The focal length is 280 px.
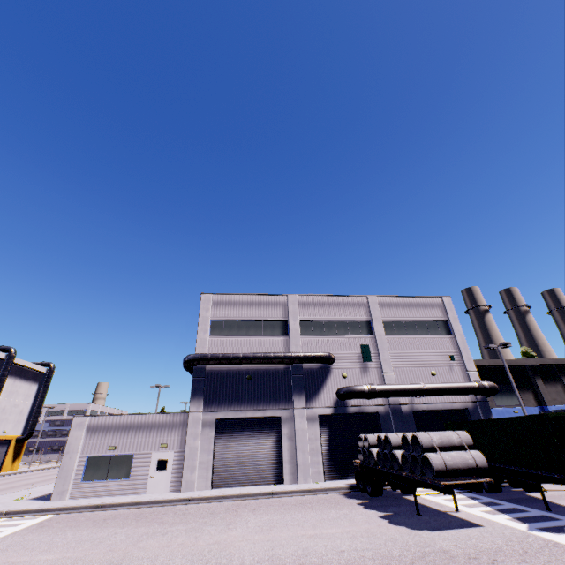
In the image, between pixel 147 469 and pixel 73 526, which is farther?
pixel 147 469

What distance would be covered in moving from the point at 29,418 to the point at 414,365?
61.7 m

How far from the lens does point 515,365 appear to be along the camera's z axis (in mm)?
37562

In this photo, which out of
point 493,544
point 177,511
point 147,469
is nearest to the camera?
point 493,544

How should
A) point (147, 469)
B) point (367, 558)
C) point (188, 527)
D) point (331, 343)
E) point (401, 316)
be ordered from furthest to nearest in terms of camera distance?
point (401, 316), point (331, 343), point (147, 469), point (188, 527), point (367, 558)

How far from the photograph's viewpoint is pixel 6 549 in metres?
10.6

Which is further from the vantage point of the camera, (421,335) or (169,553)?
(421,335)

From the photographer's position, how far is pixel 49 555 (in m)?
9.77

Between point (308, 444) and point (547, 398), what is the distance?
114ft

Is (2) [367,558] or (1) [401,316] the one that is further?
(1) [401,316]

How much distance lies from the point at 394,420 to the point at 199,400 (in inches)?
610

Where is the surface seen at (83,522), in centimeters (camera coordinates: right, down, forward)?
(-978, 1177, 1388)

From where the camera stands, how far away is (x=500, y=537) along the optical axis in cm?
947

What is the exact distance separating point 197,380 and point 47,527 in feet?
35.3

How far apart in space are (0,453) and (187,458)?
4545 centimetres

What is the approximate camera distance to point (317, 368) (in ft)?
79.5

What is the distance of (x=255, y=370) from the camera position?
23547 mm

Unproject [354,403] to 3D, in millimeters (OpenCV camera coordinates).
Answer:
(5906, 9963, 23188)

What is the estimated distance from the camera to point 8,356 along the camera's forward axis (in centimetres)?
4222

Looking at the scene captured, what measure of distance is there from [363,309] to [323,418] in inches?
419

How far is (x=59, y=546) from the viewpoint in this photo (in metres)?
10.6

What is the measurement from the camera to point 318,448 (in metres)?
21.3

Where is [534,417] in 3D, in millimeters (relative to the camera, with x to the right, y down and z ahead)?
(10881, 5812, 12195)
